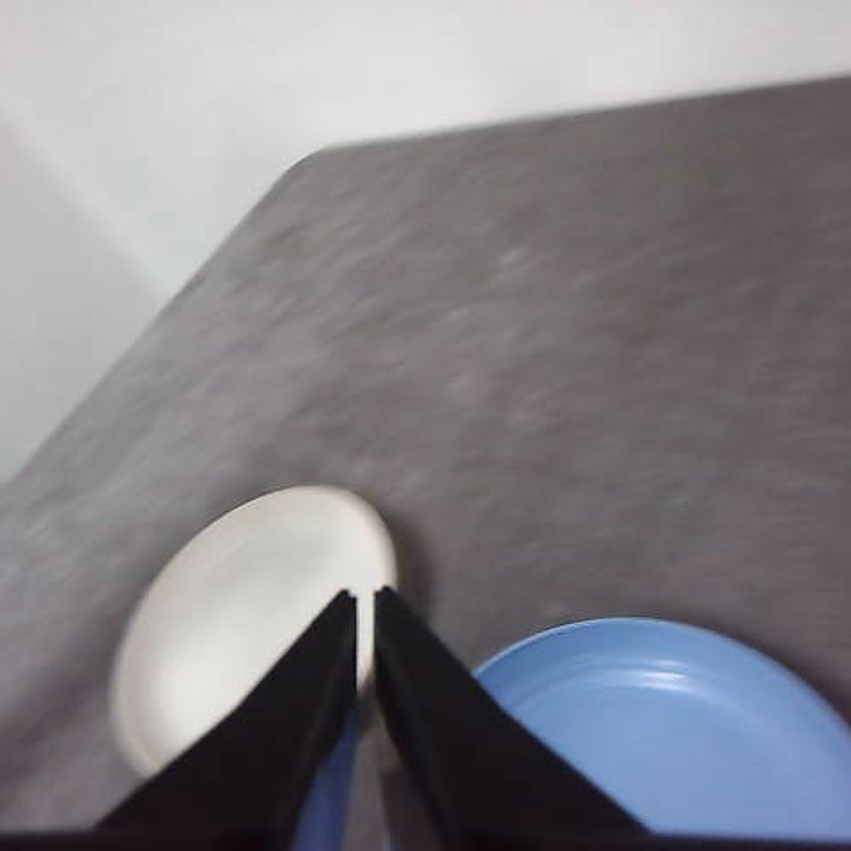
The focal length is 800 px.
Quick check: fingertips to the white plate at (243,589), along the approach axis, how far?
[a] 781 mm [b] 356 mm
Answer: [b]
In gripper-forward terms, how far away is the blue plate at (685,722) from the tips?
[a] 176 mm [b] 366 mm [c] 760 mm
Answer: [a]
How far left or right should I steer the arm to line up with the blue plate at (685,722)?
[a] right 141 mm [b] left 141 mm
Answer: [a]
How far left/right must the TCP travel to sit in line with the white plate at (243,589)?
[a] right 79 mm [b] left 79 mm
Answer: [b]
